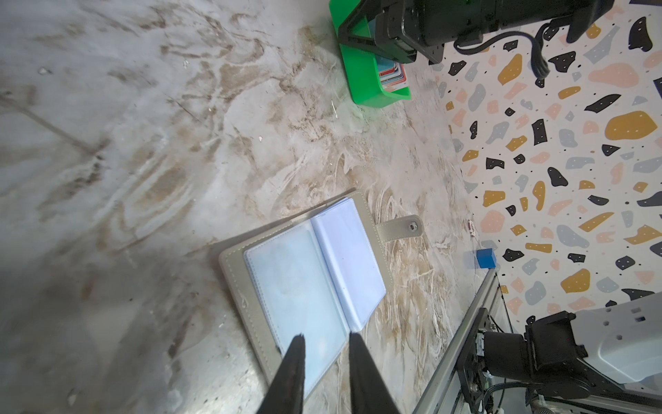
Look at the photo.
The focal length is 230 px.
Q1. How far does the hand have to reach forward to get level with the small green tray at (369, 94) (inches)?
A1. 9.4

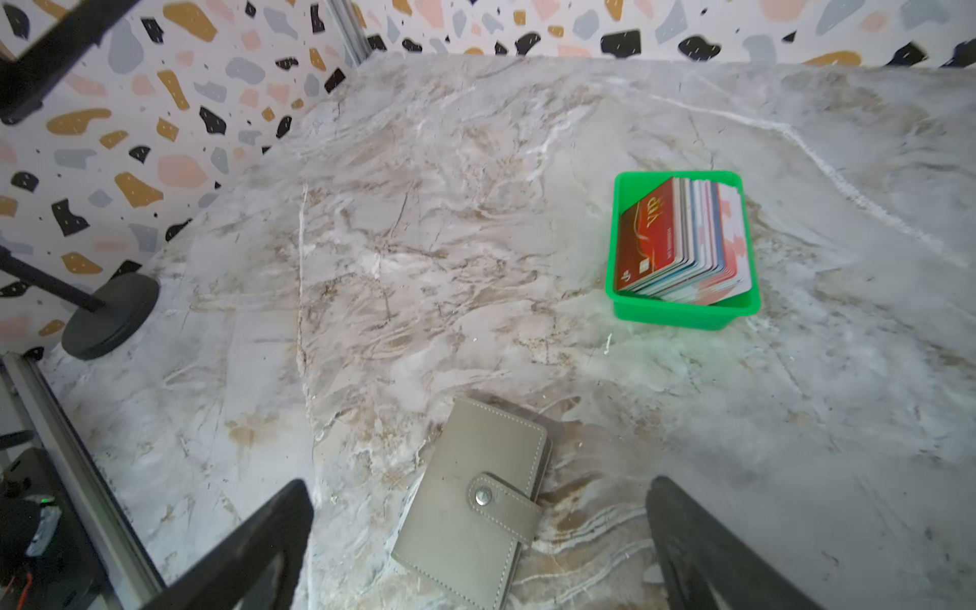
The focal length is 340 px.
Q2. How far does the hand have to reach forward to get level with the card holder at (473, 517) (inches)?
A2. 3.0

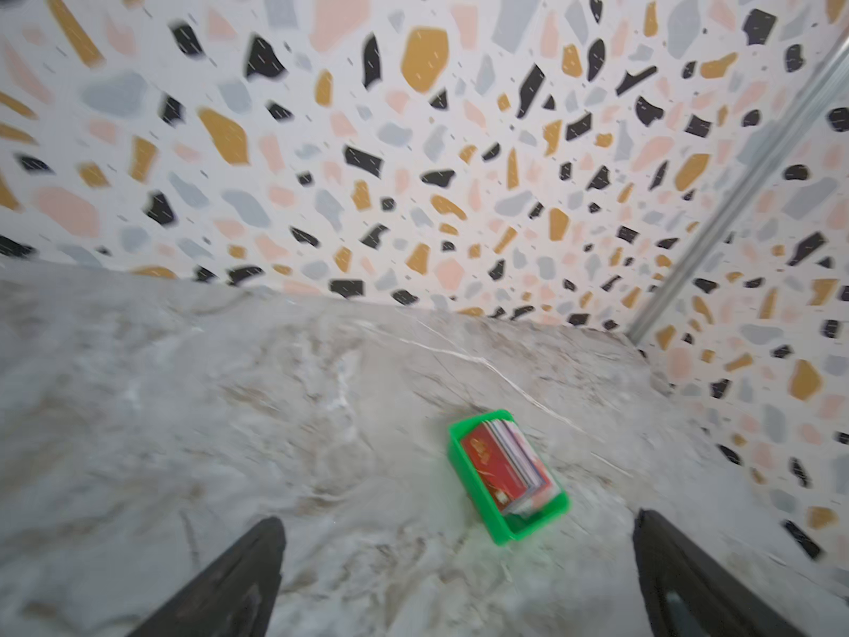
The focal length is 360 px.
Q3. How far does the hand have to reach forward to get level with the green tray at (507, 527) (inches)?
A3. 6.7

